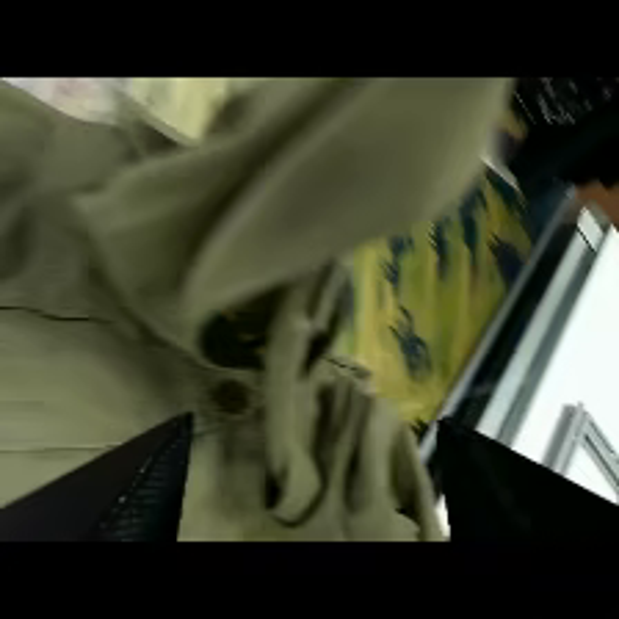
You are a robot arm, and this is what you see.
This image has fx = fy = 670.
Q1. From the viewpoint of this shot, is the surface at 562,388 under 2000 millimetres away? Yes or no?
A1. Yes.

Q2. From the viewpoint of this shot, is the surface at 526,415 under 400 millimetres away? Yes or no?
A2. No.

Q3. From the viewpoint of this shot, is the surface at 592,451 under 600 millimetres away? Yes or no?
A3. No.

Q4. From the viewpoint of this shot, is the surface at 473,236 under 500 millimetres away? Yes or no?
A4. No.

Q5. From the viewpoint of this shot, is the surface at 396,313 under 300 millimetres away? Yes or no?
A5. No.

